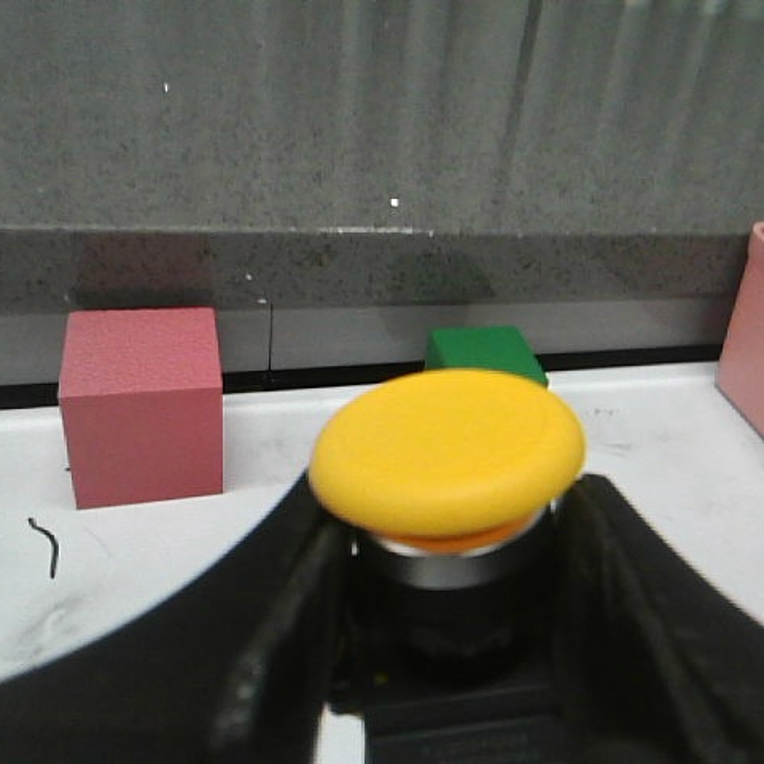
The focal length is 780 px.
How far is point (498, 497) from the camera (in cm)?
9.6
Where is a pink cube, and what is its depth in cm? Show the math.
Location: (140, 370)
Endpoints: (136, 310), (145, 500)
Apparent size = √((145 - 136)² + (500 - 310)²) = 190 px
Real size ≈ 8.3 cm
Depth = focal length · real size / apparent size = 780 · 8.3 / 190 = 34.1 cm
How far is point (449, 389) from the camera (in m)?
0.12
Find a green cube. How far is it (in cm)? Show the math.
Location: (498, 349)
Endpoints: (429, 341), (534, 357)
Apparent size = √((534 - 429)² + (357 - 341)²) = 106 px
Real size ≈ 5.3 cm
Depth = focal length · real size / apparent size = 780 · 5.3 / 106 = 39.0 cm
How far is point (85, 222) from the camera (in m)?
0.34
